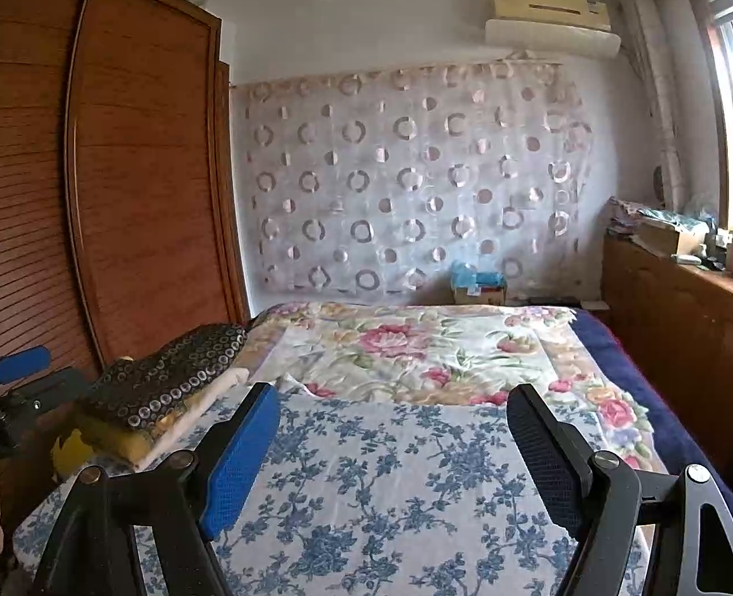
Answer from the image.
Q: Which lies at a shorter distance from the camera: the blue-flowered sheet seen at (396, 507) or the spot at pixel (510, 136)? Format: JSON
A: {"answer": "blue-flowered sheet seen at (396, 507)"}
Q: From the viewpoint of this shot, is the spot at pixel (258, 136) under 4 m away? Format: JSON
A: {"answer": true}
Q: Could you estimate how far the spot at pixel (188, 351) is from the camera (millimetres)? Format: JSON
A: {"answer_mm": 561}
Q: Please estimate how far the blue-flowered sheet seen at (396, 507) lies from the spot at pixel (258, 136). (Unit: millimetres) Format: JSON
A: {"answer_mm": 2384}
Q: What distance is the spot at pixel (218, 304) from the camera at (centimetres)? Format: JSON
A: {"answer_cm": 137.0}
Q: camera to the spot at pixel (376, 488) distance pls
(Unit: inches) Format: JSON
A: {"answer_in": 12.7}
